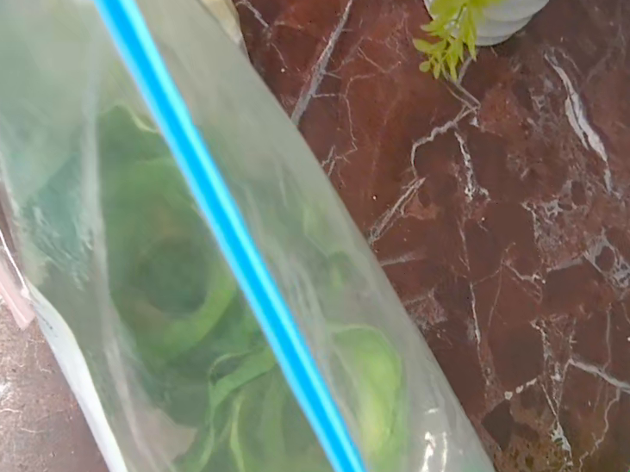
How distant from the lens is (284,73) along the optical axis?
0.472 m

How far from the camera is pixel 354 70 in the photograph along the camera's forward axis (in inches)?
18.76

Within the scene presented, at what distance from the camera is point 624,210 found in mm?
448

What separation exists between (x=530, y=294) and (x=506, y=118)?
0.455 feet

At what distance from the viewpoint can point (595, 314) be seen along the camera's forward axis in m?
0.416

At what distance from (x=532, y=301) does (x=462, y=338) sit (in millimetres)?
63

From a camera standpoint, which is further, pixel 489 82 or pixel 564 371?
pixel 489 82

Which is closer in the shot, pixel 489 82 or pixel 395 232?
pixel 395 232

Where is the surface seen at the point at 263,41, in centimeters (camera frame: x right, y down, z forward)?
(-3.6, -13.6, 48.0)

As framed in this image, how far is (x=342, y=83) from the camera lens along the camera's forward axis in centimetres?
47.2

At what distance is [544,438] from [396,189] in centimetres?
20.3

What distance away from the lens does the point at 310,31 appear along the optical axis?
486 mm

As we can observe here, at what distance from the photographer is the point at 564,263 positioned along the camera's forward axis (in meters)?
0.430

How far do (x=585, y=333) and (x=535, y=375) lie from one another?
0.052 meters

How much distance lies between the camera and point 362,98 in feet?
1.536

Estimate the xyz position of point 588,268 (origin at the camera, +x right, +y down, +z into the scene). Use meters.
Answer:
(0.214, 0.024, 0.429)

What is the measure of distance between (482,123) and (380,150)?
0.088m

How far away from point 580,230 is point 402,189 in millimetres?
145

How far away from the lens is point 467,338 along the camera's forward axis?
1.330 feet

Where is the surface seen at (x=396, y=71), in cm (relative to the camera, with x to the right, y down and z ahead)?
(6.8, -12.0, 47.9)
